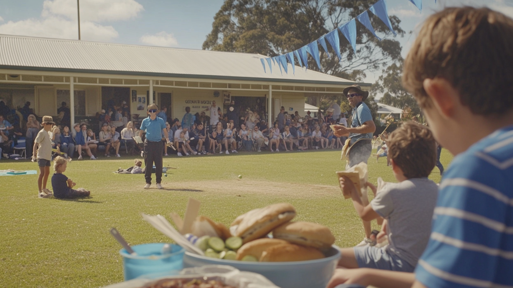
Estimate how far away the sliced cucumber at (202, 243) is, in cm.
186.5
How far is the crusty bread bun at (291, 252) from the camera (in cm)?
173.9
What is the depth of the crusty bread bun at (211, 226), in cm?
197.1
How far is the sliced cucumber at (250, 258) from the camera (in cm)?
173.8
